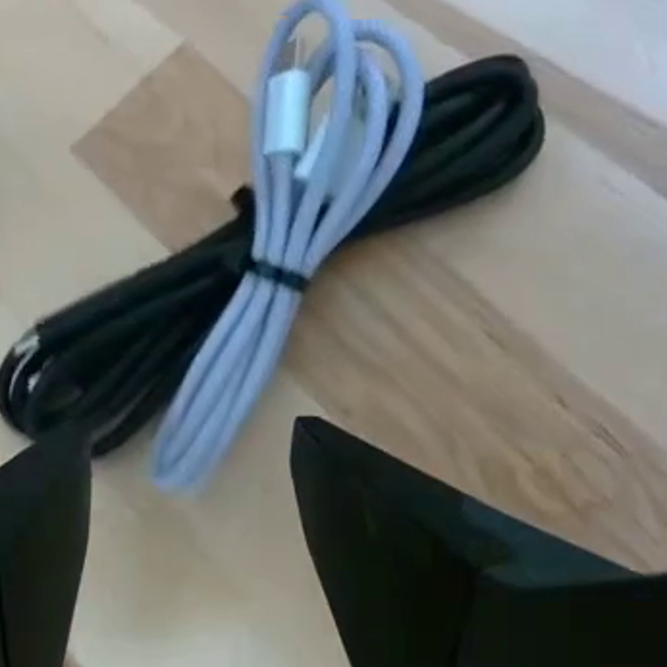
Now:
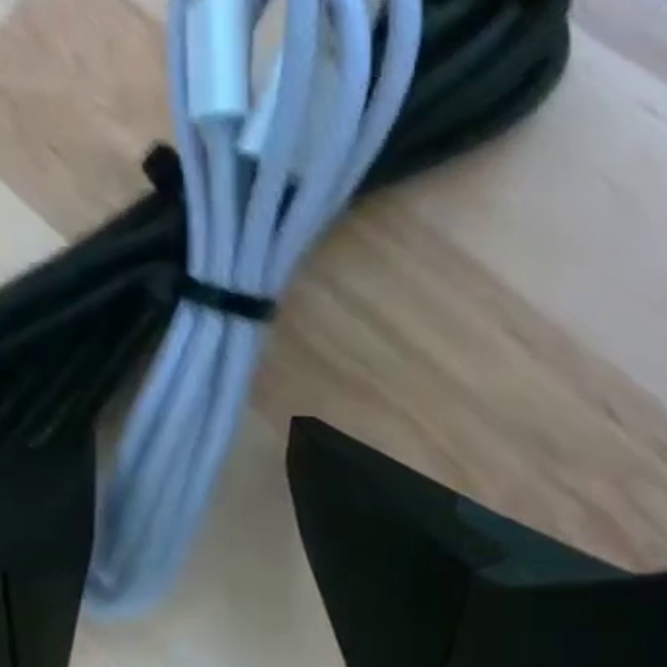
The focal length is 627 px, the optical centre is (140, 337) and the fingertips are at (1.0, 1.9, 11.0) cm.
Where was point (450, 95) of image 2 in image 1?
[452, 161]
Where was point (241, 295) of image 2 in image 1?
[286, 271]
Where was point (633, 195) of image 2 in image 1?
[590, 245]
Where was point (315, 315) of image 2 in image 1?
[351, 318]
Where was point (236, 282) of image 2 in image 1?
[283, 261]
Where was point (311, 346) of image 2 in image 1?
[344, 340]
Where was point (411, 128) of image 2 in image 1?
[423, 182]
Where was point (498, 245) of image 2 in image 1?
[485, 272]
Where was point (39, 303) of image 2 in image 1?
[147, 292]
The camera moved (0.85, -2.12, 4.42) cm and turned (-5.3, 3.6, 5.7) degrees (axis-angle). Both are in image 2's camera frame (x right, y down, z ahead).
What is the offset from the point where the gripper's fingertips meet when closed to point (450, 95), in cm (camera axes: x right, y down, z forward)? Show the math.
Match in image 1: (452, 161)
Lens distortion: small
With the camera's turn undone = (452, 161) rotated by (5.3, -3.6, -5.7) degrees = (392, 74)
Parallax in x = 392 - 450 = -58 px
Pixels from centre = 392 - 140 = 252 px
Depth = (focal length * move right - pixels from centre * move ahead) / parallax = (627 * 0.85 - 252 * 4.42) / (-58) = (532.95 - 1113.84) / (-58) = -580.89 / (-58) = 10.0 cm
Right of the camera = (x - centre x) * depth / focal length = (450 - 140) * 10.0 / 627 = 4.9 cm
Down from the camera = (y - centre y) * depth / focal length = (95 - 337) * 10.0 / 627 = -3.9 cm
Offset = (right, down, depth) - fingertips = (4.9, -3.9, 10.0) - (1.0, 1.9, 11.0) = (3.9, -5.8, -1.0) cm
Between the fingers? no
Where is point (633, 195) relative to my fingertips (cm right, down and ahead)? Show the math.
Match in image 1: (590, 245)
Lens distortion: small
With the camera's turn undone = (590, 245) rotated by (5.3, -3.6, -5.7) degrees = (528, 148)
Parallax in x = 528 - 633 = -105 px
Pixels from centre = 528 - 140 = 388 px
Depth = (focal length * move right - pixels from centre * move ahead) / parallax = (627 * 0.85 - 388 * 4.42) / (-105) = (532.95 - 1714.96) / (-105) = -1182.01 / (-105) = 11.3 cm
Right of the camera = (x - centre x) * depth / focal length = (633 - 140) * 11.3 / 627 = 8.9 cm
Down from the camera = (y - centre y) * depth / focal length = (195 - 337) * 11.3 / 627 = -2.6 cm
Offset = (right, down, depth) - fingertips = (8.9, -2.6, 11.3) - (1.0, 1.9, 11.0) = (7.9, -4.5, 0.3) cm
Between the fingers? no
